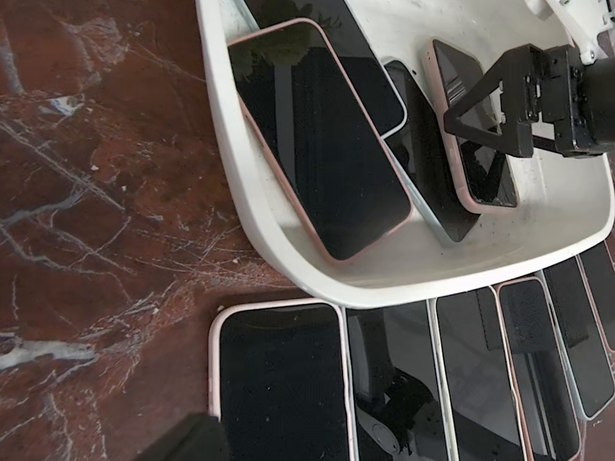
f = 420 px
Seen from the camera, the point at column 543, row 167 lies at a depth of 0.39 meters.
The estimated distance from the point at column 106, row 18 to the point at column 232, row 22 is 0.07 meters.
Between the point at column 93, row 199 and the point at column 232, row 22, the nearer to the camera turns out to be the point at column 93, row 199.
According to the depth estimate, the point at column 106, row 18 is 0.26 meters from the camera.
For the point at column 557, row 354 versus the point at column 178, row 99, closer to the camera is the point at column 178, row 99.
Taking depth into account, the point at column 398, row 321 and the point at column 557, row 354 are 0.19 meters apart.
